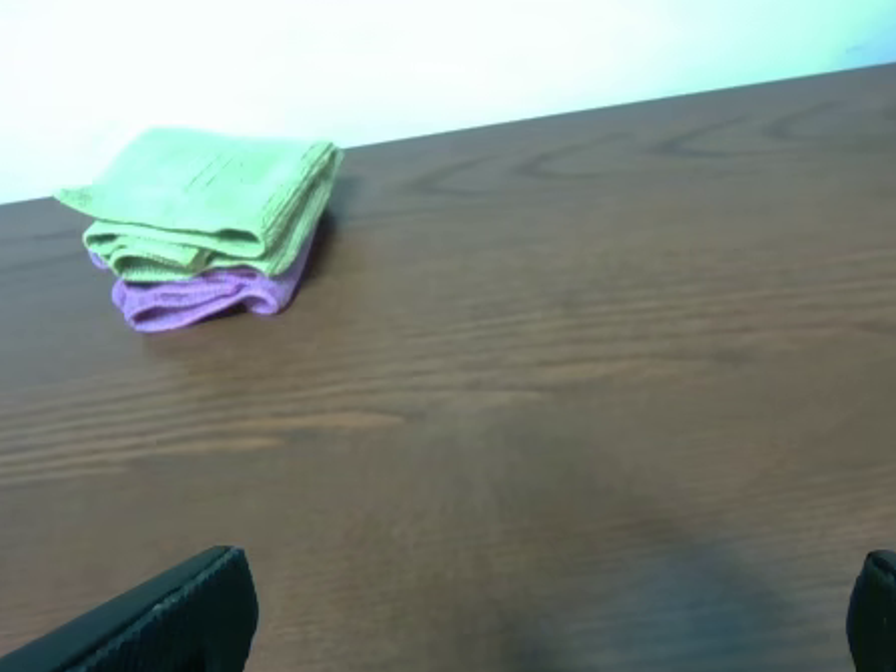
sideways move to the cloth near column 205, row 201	left 20.7 centimeters
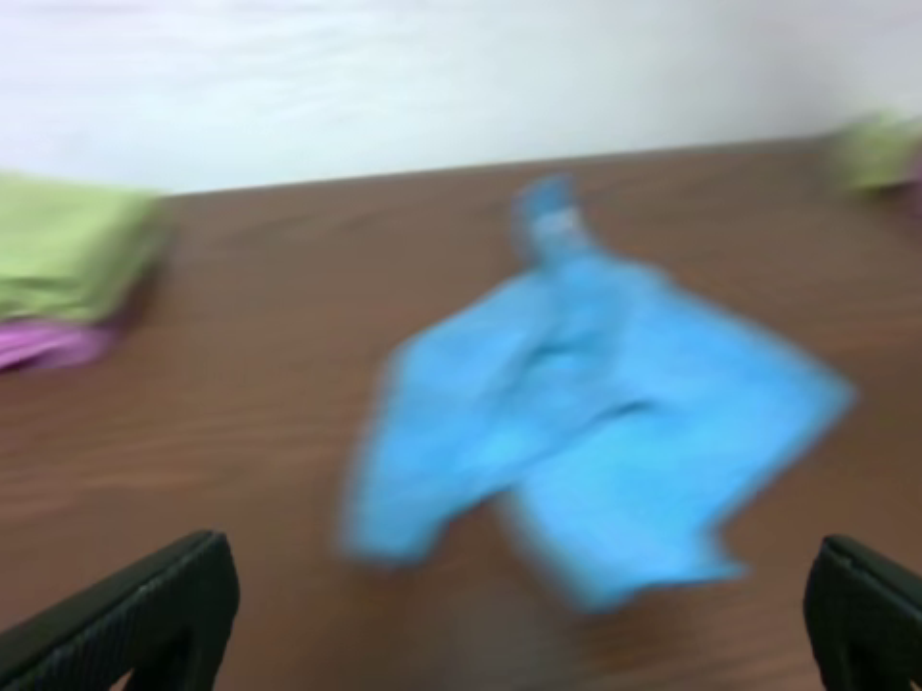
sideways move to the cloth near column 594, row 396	right 4.4 centimeters
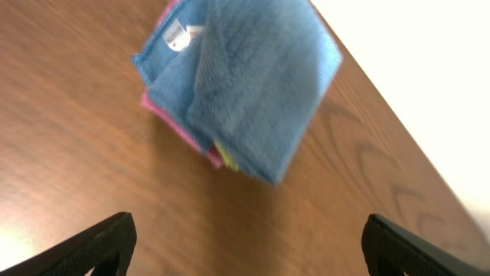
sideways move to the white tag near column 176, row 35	left 4.7 centimeters
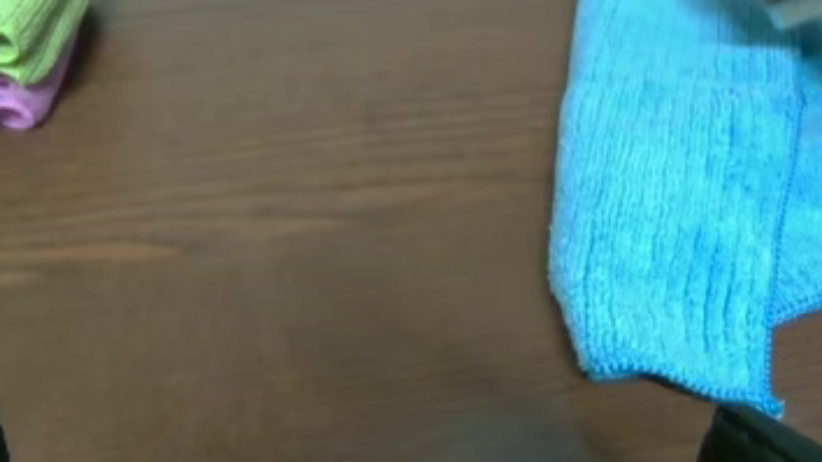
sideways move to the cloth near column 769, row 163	right 17.9 centimeters
